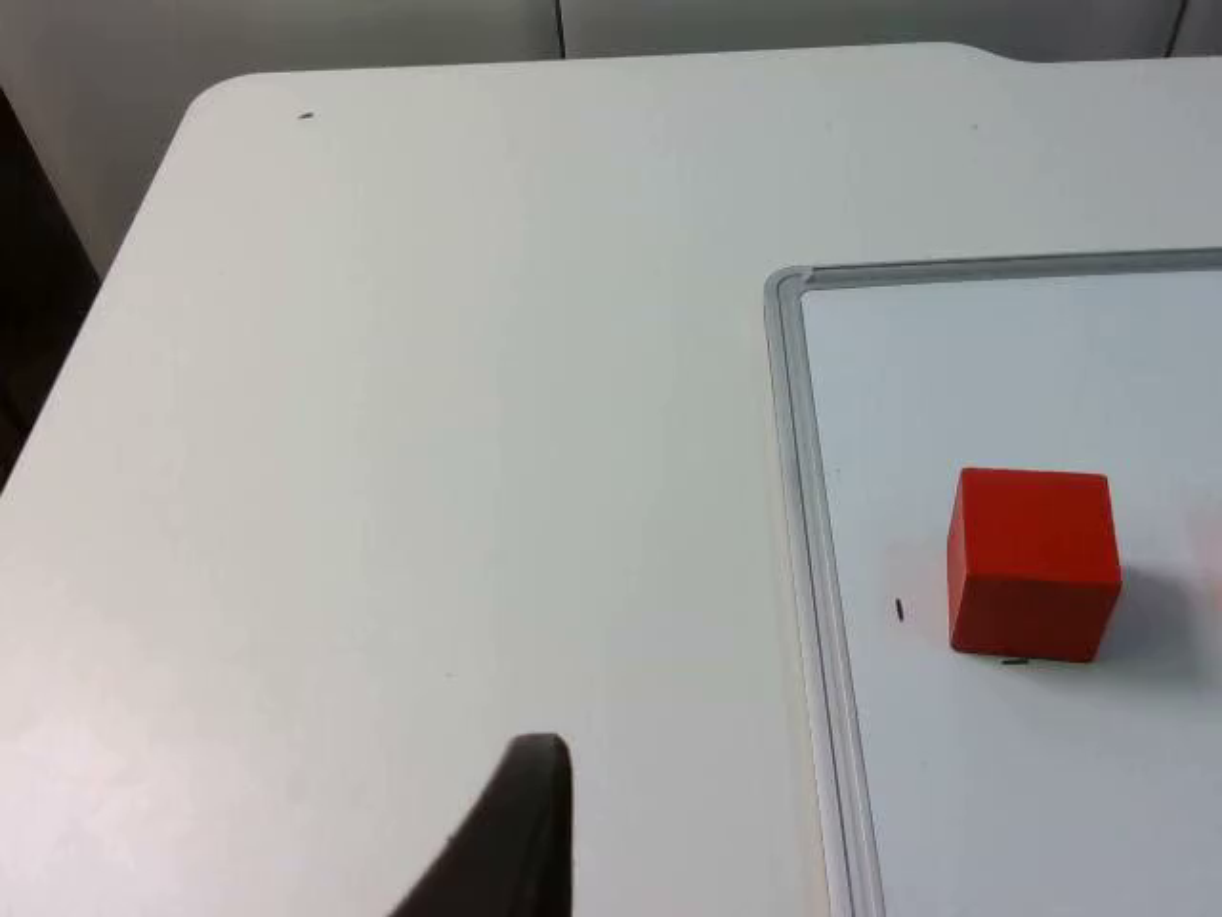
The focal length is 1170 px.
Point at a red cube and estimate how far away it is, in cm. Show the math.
Pixel: (1033, 558)
Endpoints: (1029, 655), (1038, 472)
Size in pixels = √((1038 - 1029)² + (655 - 472)²) = 183 px
True size ≈ 6.6 cm
Depth = focal length × true size / size in pixels = 1170 × 6.6 / 183 = 42.2 cm
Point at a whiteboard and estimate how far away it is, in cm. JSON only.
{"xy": [1041, 788], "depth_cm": 39.7}
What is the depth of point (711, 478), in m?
0.502
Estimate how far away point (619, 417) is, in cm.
53.0
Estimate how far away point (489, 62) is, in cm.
80.3
